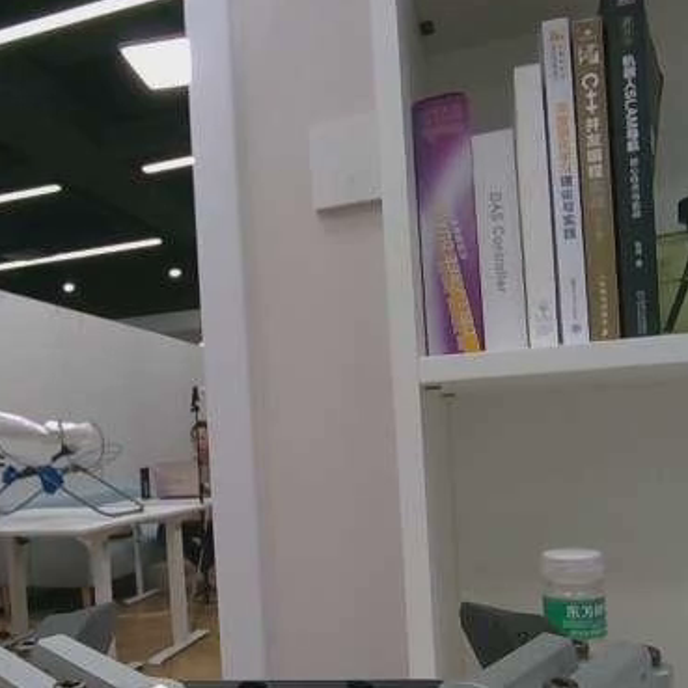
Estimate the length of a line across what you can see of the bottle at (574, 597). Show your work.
Physical size ~ 3.9 cm
Endpoints: (543, 597), (605, 597)
Size in pixels = 605 - 543 = 62 px
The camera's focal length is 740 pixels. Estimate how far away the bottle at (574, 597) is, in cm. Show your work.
Distance = focal length * physical size / size in pixels = 740 * 3.9 / 62 = 46.5 cm
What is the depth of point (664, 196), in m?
0.663
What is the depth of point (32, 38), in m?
5.017
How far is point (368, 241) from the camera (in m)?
0.759
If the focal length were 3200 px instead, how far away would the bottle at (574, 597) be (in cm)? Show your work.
Distance = focal length * physical size / size in pixels = 3200 * 3.9 / 62 = 201.3 cm
